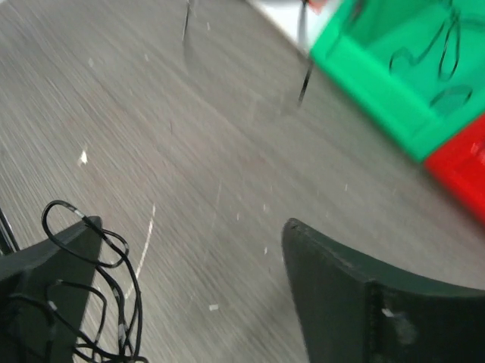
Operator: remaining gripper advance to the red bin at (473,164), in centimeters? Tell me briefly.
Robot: About 5.2 cm.
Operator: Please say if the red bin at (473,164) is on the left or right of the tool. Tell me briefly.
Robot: Right, no doubt.
